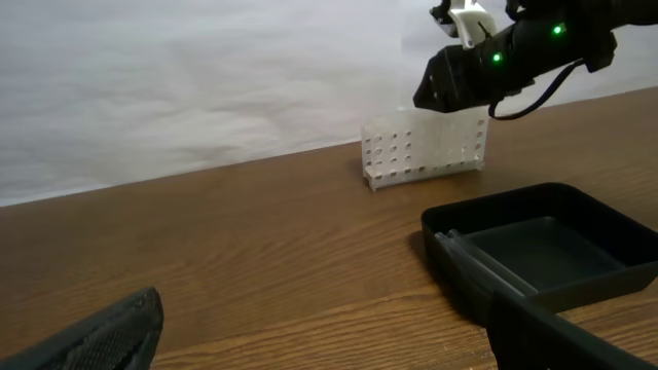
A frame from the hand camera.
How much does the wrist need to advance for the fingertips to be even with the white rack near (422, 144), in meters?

Roughly 0.387 meters

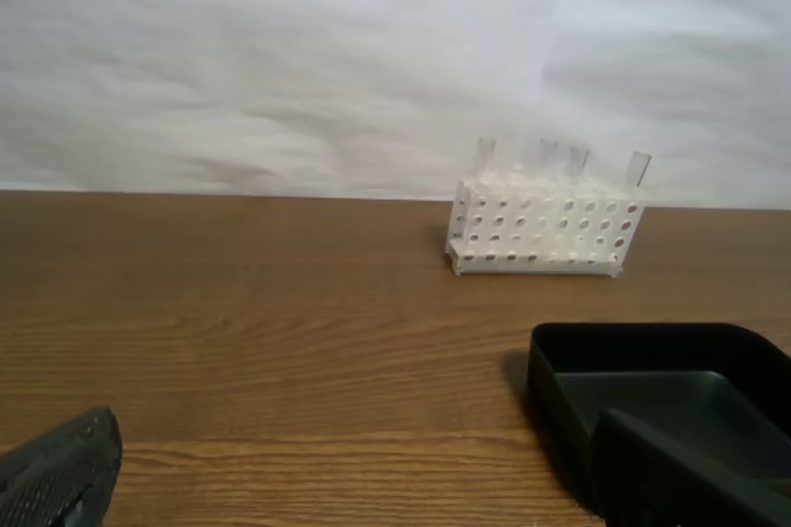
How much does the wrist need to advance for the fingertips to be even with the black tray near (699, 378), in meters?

Roughly 0.237 meters

